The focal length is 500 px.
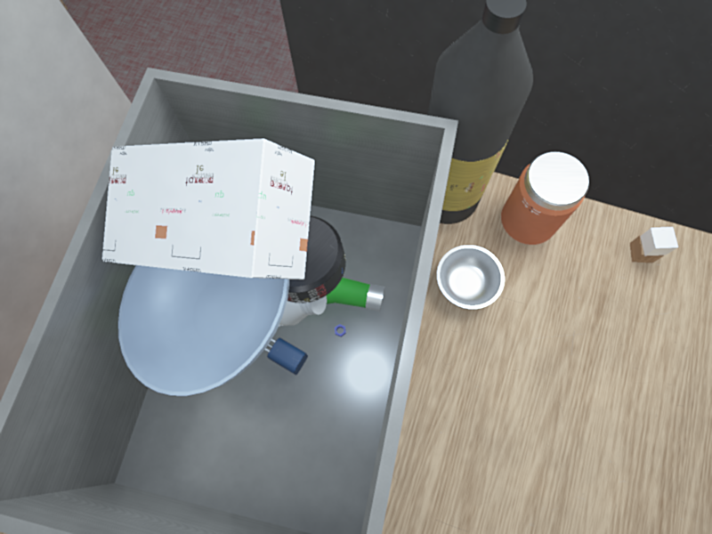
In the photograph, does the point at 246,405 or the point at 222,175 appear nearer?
the point at 222,175

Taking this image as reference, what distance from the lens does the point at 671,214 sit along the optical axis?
3.778ft

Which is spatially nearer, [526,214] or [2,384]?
[526,214]

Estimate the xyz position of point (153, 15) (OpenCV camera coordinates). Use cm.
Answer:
(-78.6, -97.6, 194.9)

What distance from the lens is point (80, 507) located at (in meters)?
0.423

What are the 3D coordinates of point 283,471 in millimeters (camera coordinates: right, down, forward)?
(-81, 229, 562)

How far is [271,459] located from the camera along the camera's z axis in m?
0.566

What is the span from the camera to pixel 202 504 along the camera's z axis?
0.552 m

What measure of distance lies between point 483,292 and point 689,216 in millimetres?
800

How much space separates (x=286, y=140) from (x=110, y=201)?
0.187m

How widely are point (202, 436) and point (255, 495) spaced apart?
3.54 inches

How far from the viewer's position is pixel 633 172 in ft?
3.485

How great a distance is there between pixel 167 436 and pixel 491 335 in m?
0.398

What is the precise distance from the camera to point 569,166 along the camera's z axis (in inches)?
21.89

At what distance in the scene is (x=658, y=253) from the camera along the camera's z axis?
0.603 m

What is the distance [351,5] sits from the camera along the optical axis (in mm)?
909

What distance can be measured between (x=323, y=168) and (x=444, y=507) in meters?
0.398

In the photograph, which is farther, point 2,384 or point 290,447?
point 2,384

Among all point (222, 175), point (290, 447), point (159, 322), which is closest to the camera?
point (222, 175)

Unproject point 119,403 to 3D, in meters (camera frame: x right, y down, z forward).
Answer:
(-0.253, 0.146, 0.537)

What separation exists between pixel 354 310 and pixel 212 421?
21.1 centimetres

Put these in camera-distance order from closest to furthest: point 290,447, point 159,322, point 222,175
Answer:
point 222,175 → point 159,322 → point 290,447

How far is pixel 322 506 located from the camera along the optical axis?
1.800 feet
